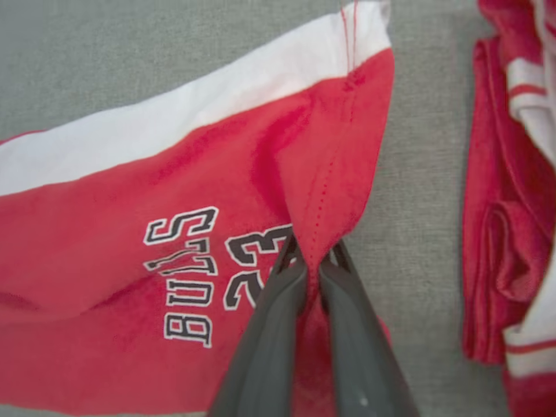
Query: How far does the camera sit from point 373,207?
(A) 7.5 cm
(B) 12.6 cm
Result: (B)
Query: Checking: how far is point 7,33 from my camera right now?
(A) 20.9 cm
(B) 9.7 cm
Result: (A)
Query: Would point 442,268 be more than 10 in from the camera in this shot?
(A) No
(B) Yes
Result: (A)
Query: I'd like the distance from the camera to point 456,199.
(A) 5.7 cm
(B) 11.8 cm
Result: (B)
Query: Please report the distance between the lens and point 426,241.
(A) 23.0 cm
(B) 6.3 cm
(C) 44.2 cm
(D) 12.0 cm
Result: (D)
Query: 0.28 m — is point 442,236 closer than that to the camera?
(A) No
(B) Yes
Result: (B)
